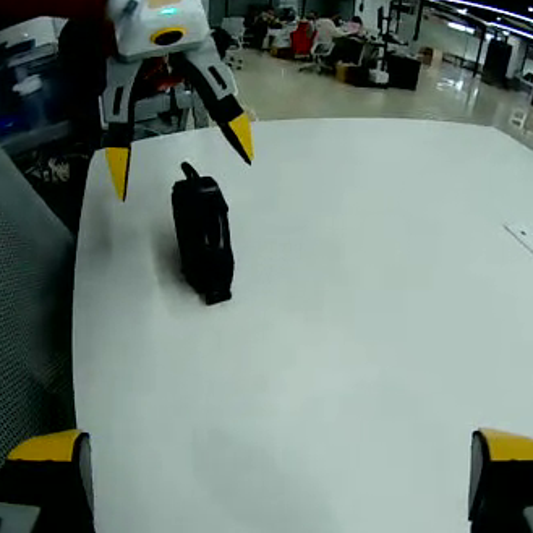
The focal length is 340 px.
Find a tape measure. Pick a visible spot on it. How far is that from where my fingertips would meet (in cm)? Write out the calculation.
Where the fingertips would meet: at (293, 432), depth ≈ 12.5 cm
Tape measure: at (200, 234), depth ≈ 28.1 cm
Ahead = object depth - fingertip depth = 28.1 - 12.5 = 15.6 cm
Right of the fingertips ≈ -7.4 cm
Down from the fingertips ≈ -9.7 cm
Straight-line distance = sqrt(ahead^2 + right^2 + down^2) = sqrt(15.6^2 + (-7.4)^2 + (-9.7)^2) = 19.8 cm
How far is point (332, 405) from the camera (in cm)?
23.9
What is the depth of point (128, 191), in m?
0.431
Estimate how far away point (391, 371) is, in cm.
26.2
